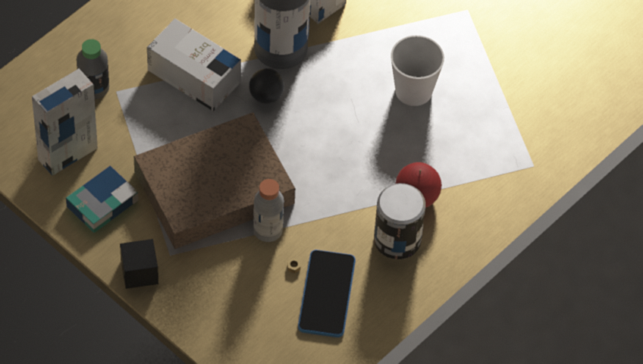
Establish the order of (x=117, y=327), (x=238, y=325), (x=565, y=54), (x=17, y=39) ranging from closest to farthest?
(x=238, y=325), (x=565, y=54), (x=117, y=327), (x=17, y=39)

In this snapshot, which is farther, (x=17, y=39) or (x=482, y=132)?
(x=17, y=39)

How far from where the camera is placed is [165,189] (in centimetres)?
405.7

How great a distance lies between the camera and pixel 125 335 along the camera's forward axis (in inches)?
192.17

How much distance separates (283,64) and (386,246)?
0.39 m

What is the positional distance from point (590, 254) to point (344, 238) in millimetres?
403

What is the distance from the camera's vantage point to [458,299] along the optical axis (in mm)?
3596

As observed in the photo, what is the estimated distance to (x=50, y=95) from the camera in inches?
157.12

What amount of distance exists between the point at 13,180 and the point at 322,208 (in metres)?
0.49

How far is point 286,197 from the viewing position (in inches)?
160.47

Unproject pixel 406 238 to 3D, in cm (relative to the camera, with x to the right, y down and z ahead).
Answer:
(12.9, 8.6, 400.0)

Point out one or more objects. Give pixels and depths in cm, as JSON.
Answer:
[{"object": "cube", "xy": [139, 263], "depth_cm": 397.4}, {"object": "box", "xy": [65, 121], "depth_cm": 402.8}]

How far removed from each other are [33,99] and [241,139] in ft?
1.12

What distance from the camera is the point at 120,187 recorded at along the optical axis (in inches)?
160.58

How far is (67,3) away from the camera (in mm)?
5305

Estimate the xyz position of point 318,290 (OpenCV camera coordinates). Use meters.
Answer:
(-0.005, 0.166, 4.009)

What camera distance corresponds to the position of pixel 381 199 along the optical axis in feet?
13.07

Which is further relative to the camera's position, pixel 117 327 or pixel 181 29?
pixel 117 327
